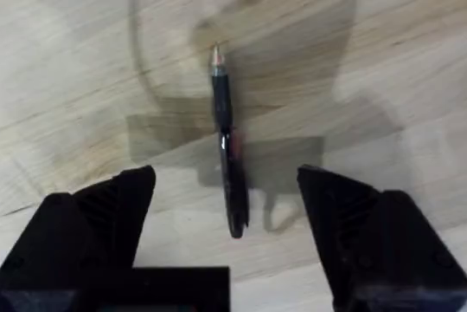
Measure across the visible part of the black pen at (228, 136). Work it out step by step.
Physical size ≈ 14.2 cm
Edge pixels: (217, 45), (241, 236)
Size in the image = √((241 − 217)² + (236 − 45)²) = 193 px
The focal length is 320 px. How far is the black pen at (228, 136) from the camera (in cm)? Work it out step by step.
Depth = focal length × physical size ÷ size in the image = 320 × 14.2 ÷ 193 = 23.5 cm
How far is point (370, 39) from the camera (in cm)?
18.7
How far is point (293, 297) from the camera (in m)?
0.282
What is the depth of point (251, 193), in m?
0.240
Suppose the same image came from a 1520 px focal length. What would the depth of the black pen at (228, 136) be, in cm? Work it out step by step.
Depth = focal length × physical size ÷ size in the image = 1520 × 14.2 ÷ 193 = 111.8 cm
